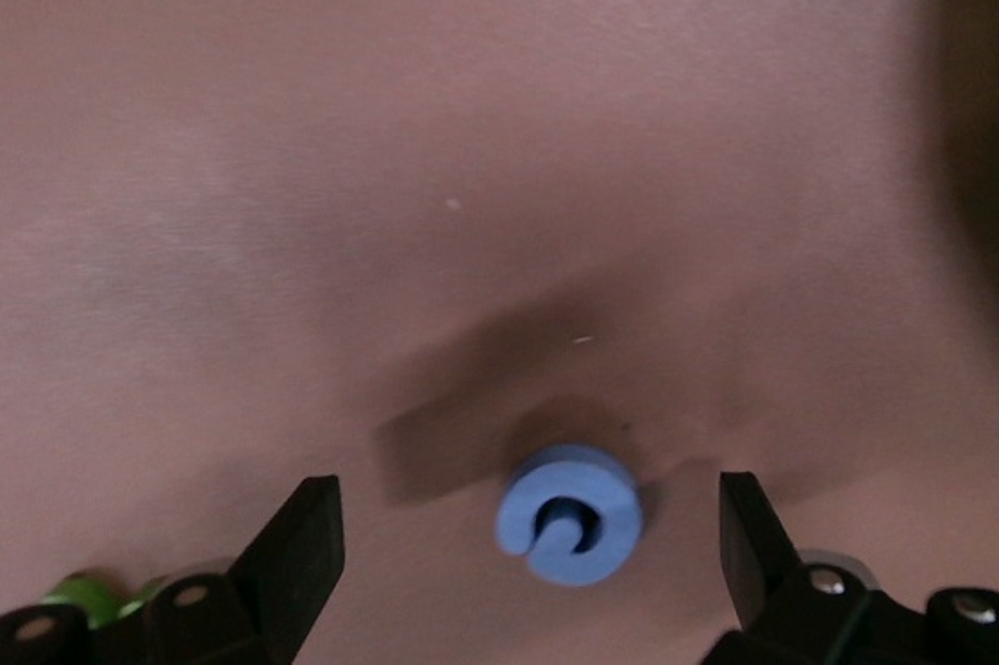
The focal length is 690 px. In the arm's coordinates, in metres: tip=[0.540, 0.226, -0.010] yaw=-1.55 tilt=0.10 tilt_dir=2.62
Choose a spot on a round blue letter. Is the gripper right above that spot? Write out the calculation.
Round blue letter: at (565, 513)
Where the gripper would land: (530, 490)
Offset right in the picture ≈ 0.009 m
Offset up in the picture ≈ 0.000 m
Picture right, in the arm's axes = (cos(yaw), sin(yaw)) = (cos(-1.55), sin(-1.55)) = (0.021, -1.000)
Picture up, in the arm's axes = (-sin(yaw), cos(yaw)) = (1.000, 0.021)
Move = offset right × picture right + offset up × picture up = 0.009 × (0.021, -1.000) + 0.000 × (1.000, 0.021) = (0.000, -0.009) m
Target = tip + move = (0.540, 0.226) + (0.000, -0.009) = (0.540, 0.217) m
Length of the move = √(0.000² + (-0.009)²) = 0.009 m
Lined up (within 0.02 m)? 0.009 < 0.02, so yes
